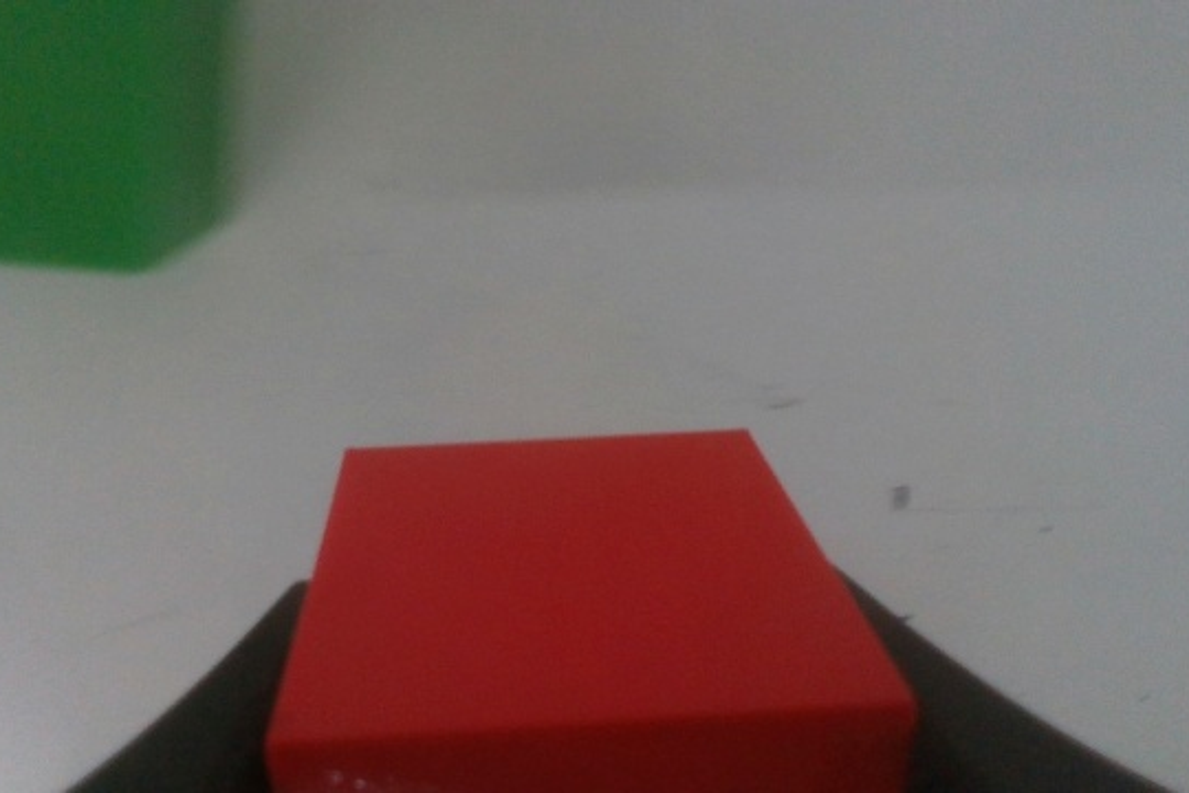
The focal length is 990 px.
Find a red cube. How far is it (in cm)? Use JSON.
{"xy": [584, 631], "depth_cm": 8.6}
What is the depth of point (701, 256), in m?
0.181
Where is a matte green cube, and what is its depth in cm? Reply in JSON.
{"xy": [31, 109], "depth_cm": 14.6}
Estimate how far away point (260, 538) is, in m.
0.189
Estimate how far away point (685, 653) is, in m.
0.085
